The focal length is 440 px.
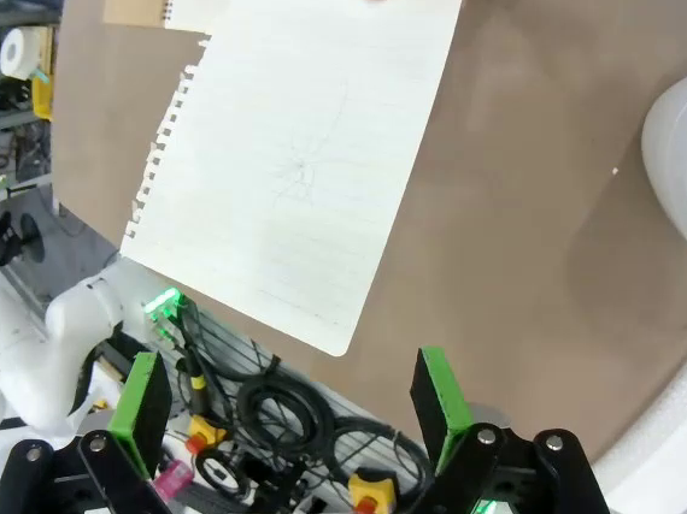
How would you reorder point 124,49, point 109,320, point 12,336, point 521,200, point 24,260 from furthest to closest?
point 24,260 > point 109,320 > point 12,336 > point 124,49 > point 521,200

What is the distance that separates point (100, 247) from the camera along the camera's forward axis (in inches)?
81.72

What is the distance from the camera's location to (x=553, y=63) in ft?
0.971

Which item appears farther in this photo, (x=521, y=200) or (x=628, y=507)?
(x=628, y=507)

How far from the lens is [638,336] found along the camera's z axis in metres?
0.337

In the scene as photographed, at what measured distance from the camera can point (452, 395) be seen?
113 mm

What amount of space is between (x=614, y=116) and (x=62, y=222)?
266.5 cm

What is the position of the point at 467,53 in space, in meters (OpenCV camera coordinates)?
(0.102, -0.167, 0.324)

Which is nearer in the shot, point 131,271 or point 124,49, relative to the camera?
point 124,49

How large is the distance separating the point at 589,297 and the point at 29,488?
1.324 ft

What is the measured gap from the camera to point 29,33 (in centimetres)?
128.0

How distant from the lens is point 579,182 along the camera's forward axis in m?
0.321

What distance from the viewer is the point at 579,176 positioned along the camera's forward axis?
0.320 meters

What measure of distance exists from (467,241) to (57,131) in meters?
0.651

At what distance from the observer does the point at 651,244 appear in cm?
30.8

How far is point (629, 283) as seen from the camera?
0.328 m

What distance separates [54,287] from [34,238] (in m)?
0.363

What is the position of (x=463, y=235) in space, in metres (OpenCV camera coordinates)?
(0.108, -0.019, 0.384)

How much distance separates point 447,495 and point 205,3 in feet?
1.605

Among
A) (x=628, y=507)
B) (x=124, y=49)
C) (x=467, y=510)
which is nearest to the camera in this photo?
(x=467, y=510)

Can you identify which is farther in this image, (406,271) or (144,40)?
(144,40)

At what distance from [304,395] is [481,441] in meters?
0.693

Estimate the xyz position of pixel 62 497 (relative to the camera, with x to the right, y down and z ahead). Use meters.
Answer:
(-0.066, 0.057, 0.077)
